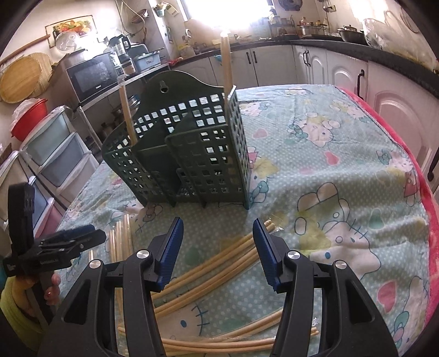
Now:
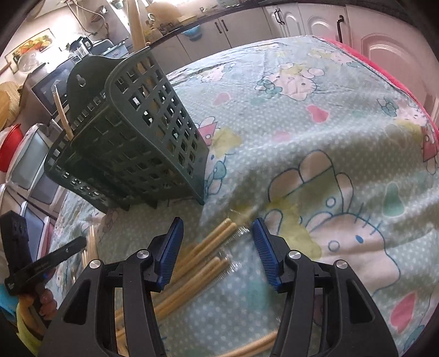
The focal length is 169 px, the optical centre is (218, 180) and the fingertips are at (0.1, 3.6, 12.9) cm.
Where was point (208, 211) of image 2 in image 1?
[255, 214]
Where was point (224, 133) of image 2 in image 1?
[264, 162]
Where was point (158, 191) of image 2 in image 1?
[215, 193]
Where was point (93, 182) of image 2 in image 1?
[157, 175]
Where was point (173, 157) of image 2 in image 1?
[242, 171]
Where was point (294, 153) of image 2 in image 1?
[315, 182]
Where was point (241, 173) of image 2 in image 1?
[280, 191]
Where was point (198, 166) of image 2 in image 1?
[248, 181]
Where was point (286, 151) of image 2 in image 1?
[310, 181]
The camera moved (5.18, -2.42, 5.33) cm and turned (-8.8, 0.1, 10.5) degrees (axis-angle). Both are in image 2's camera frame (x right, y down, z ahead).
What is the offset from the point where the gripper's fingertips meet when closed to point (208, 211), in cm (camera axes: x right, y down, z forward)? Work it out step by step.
Match in image 1: (255, 214)
Lens distortion: small
Without the rotation = (255, 214) rotated by (8.8, -0.1, -10.5) degrees = (257, 181)
Shift in x = 257 - 208 = 49 px
Pixels from centre = 257 - 218 = 39 px
Depth = (focal length * move right - pixels from centre * move ahead) / shift = (169 * 5.18 - 39 * 5.33) / 49 = (875.42 - 207.87) / 49 = 667.55 / 49 = 13.6 cm
Right of the camera = (x - centre x) * depth / focal length = (208 - 218) * 13.6 / 169 = -0.8 cm
Down from the camera = (y - centre y) * depth / focal length = (211 - 180) * 13.6 / 169 = 2.5 cm
From the fingertips = (right, down, depth) - fingertips = (-0.8, 2.5, 13.6) - (0.1, 3.6, 12.9) = (-0.9, -1.1, 0.7) cm
Between the fingers? maybe
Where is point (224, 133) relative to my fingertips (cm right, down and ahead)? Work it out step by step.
Match in image 1: (264, 162)
Lens distortion: small
Without the rotation = (264, 162) rotated by (8.8, -0.1, -10.5) degrees = (259, 127)
Shift in x = 259 - 224 = 35 px
Pixels from centre = 259 - 218 = 41 px
Depth = (focal length * move right - pixels from centre * move ahead) / shift = (169 * 5.18 - 41 * 5.33) / 35 = (875.42 - 218.53) / 35 = 656.89 / 35 = 18.8 cm
Right of the camera: about 0.7 cm
Down from the camera: about -5.4 cm
From the fingertips = (right, down, depth) - fingertips = (0.7, -5.4, 18.8) - (0.1, 3.6, 12.9) = (0.6, -9.0, 5.9) cm
Between the fingers? no
